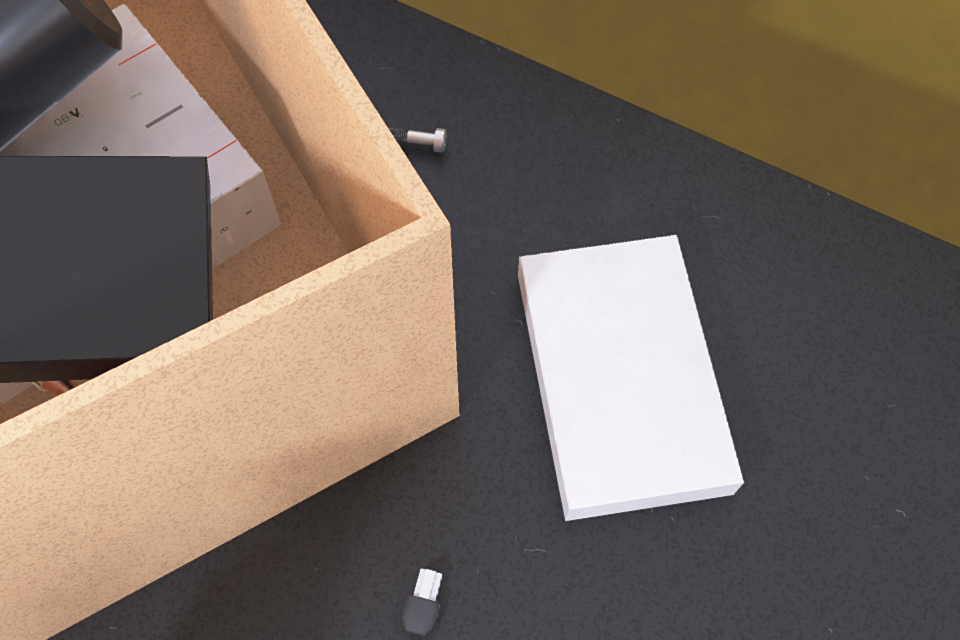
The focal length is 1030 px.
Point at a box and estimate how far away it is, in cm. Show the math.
Pixel: (626, 378)
Edges: (604, 245), (655, 506)
Span in the image = √((655 - 604)² + (506 - 245)²) = 266 px
Physical span ≈ 15.6 cm
Distance from the camera = focal length · physical span / span in the image = 1030 · 15.6 / 266 = 60.4 cm
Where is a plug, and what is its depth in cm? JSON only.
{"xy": [422, 604], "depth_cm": 53.6}
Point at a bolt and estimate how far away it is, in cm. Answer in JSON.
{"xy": [422, 137], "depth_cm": 66.0}
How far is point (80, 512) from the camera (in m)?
0.433
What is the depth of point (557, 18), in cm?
103.1
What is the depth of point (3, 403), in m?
0.591
